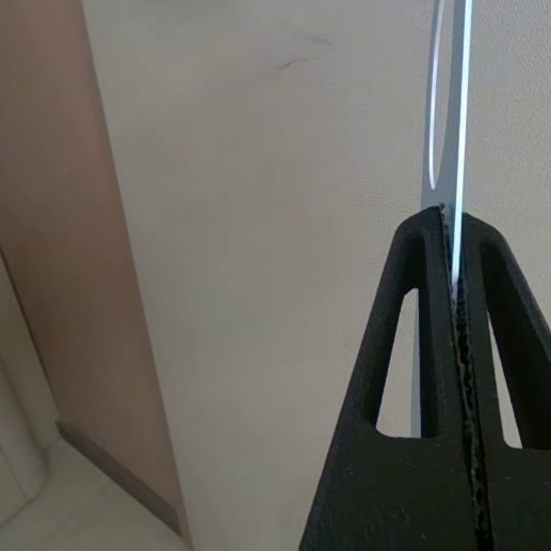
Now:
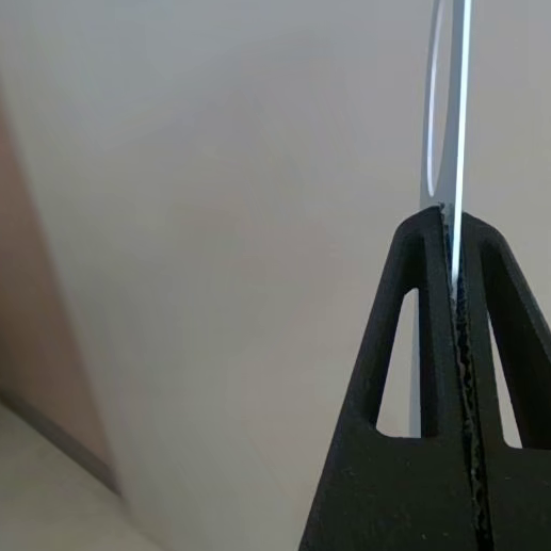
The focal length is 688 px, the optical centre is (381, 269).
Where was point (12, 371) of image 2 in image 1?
[77, 407]
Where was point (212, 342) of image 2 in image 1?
[322, 405]
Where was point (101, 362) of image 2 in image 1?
[187, 412]
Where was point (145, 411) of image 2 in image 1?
[230, 463]
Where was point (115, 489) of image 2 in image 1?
[180, 531]
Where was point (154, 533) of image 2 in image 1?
out of view
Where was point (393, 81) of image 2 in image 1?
out of view
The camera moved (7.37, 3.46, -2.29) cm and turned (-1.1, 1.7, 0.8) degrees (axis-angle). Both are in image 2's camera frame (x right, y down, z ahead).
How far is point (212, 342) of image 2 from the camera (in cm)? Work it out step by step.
Same point in image 1: (322, 405)
Lens distortion: small
With the camera's turn undone = (322, 405) rotated by (1.1, -1.7, -0.8) degrees = (303, 393)
Shift in x = 303 - 212 = 91 px
Pixels from centre = 303 - 381 = -78 px
Depth = (focal length * move right - pixels from centre * move ahead) / shift = (688 * 7.37 - (-78) * (-2.29)) / 91 = (5070.56 - 178.62) / 91 = 4891.94 / 91 = 53.8 cm
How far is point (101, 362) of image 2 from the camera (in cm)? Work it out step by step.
Same point in image 1: (187, 412)
Lens distortion: small
With the camera's turn undone = (187, 412) rotated by (1.1, -1.7, -0.8) degrees = (168, 402)
Shift in x = 168 - 101 = 67 px
Pixels from centre = 168 - 381 = -213 px
Depth = (focal length * move right - pixels from centre * move ahead) / shift = (688 * 7.37 - (-213) * (-2.29)) / 67 = (5070.56 - 487.77) / 67 = 4582.79 / 67 = 68.4 cm
